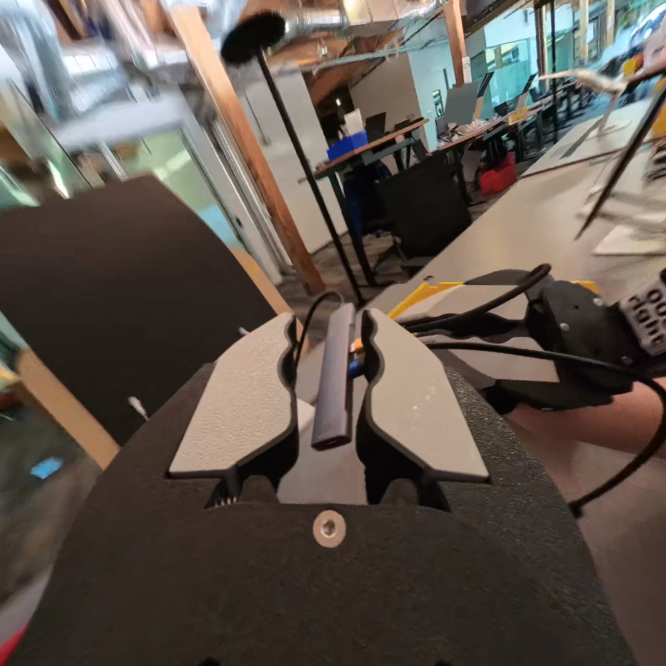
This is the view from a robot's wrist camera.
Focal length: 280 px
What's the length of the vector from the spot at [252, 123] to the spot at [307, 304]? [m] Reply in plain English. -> It comes to 3.51 m.
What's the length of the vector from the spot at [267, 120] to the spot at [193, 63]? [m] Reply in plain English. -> It comes to 2.61 m.
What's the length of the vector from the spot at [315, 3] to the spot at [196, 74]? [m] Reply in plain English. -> It comes to 3.00 m.
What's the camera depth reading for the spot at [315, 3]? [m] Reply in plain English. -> The spot at [315, 3] sits about 4.02 m away.
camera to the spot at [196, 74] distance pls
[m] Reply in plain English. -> It's about 2.52 m away.
